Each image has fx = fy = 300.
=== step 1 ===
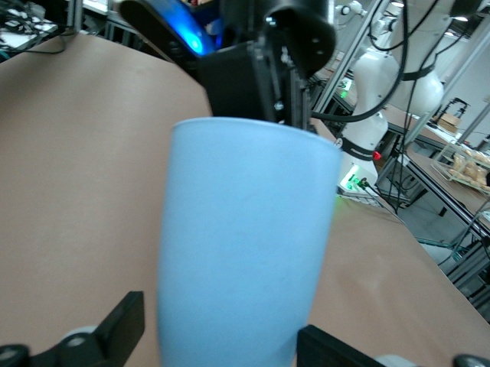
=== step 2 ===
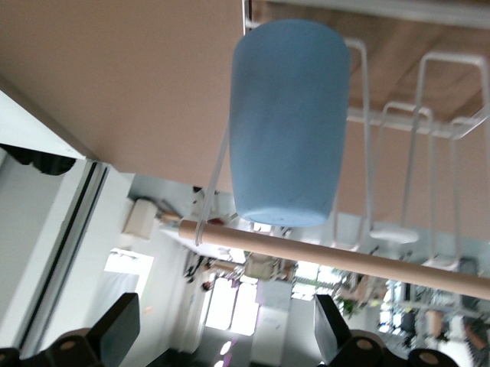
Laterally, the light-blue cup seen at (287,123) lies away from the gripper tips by 3.3cm right.
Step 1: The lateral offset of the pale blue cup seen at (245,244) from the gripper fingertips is 1.0cm right.
